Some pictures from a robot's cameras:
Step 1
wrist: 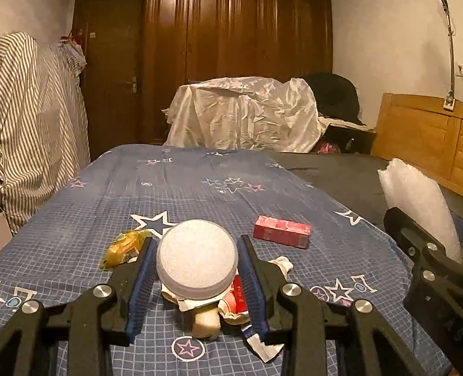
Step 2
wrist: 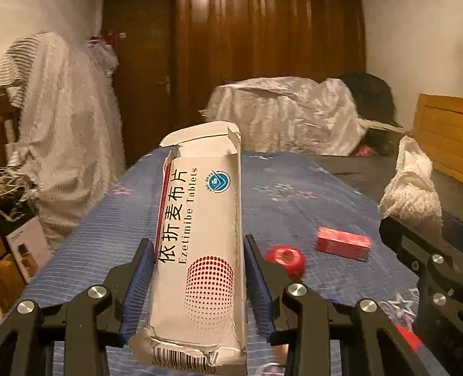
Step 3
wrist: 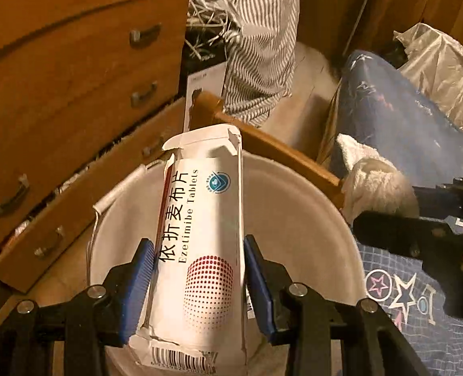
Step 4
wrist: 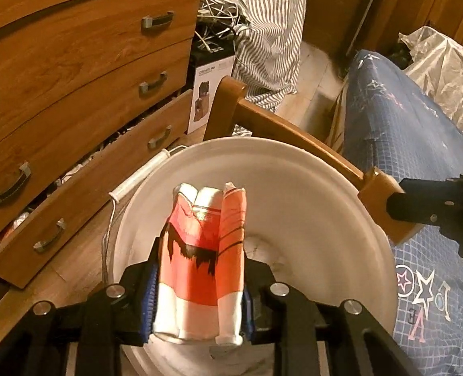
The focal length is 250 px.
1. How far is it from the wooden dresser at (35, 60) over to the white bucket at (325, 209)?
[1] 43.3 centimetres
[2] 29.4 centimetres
[1] 43.3 centimetres
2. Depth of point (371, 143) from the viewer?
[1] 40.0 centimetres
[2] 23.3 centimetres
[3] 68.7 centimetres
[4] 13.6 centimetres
[1] 40.0 centimetres
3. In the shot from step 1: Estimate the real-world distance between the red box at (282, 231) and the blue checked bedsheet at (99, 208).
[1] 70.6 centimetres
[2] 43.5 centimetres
[2] 43.5 centimetres
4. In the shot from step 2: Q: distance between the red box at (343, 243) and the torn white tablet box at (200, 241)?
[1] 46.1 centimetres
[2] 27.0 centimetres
[1] 46.1 centimetres
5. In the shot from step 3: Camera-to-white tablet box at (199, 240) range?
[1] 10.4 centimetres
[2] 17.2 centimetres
[1] 10.4 centimetres
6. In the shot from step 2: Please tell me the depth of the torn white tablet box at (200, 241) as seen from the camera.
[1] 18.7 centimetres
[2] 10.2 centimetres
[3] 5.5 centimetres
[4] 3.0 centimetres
[2] 10.2 centimetres
